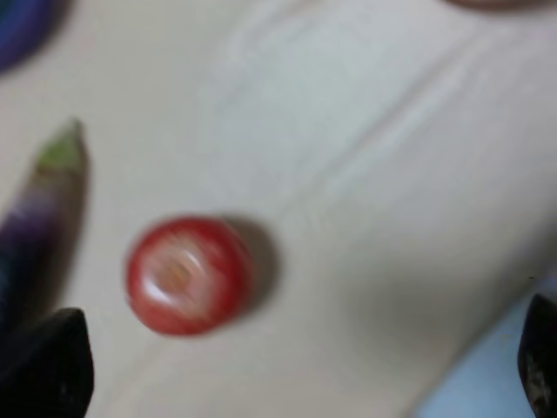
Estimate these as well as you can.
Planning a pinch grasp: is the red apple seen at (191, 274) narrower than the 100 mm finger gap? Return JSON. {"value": true}
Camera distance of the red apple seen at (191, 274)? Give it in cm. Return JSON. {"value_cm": 28.6}
